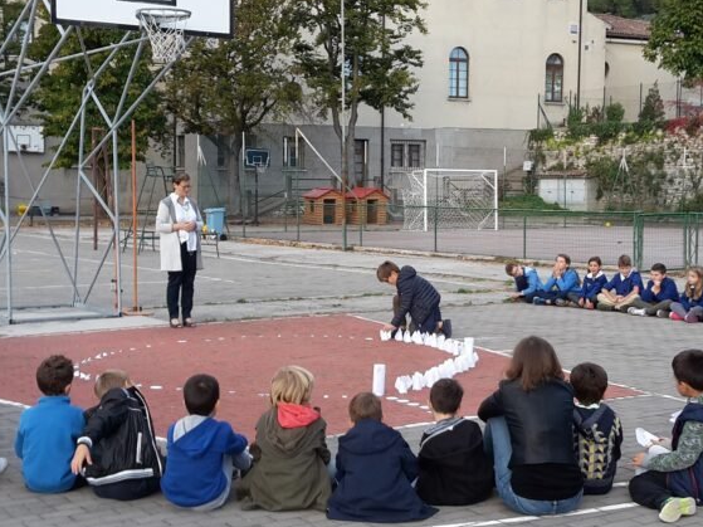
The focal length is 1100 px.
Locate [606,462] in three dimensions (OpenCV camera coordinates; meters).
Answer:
(1.71, 1.33, 7.39)

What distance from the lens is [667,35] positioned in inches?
2282

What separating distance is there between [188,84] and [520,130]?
68.6ft

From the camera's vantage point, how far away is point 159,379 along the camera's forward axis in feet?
37.8

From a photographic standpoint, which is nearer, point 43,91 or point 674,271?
point 674,271

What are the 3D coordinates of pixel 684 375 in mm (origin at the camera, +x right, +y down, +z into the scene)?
(2183, 734, 7234)

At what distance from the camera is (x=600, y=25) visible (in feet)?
203

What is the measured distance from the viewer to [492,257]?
28284 mm

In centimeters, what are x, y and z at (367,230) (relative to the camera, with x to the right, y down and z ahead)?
(64, -127, 4310)

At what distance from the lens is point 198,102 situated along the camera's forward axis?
47.5 meters

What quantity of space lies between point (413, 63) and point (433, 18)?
560cm

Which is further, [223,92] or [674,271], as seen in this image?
[223,92]

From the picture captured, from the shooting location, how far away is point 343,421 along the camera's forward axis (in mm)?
9572

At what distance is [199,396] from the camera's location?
22.6ft

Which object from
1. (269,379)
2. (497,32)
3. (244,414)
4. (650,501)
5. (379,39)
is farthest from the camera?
(497,32)

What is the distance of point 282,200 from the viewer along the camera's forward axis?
5309cm

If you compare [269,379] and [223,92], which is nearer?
[269,379]

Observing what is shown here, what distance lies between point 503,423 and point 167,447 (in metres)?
2.17

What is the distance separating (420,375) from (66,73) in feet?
112

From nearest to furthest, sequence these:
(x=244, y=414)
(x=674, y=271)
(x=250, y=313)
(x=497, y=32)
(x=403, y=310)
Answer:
(x=244, y=414) < (x=403, y=310) < (x=250, y=313) < (x=674, y=271) < (x=497, y=32)

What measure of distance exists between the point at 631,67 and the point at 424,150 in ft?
55.8

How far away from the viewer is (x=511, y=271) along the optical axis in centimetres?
1889

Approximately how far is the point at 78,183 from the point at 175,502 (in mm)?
10679
